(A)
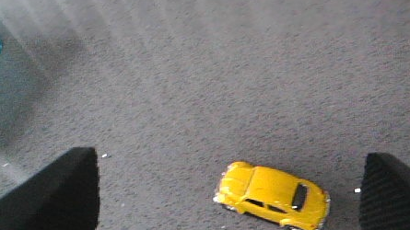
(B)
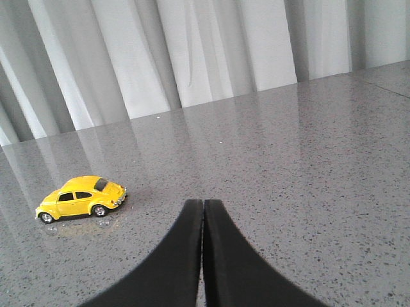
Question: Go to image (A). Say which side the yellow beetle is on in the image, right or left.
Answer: Right

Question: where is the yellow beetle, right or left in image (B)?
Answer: Left

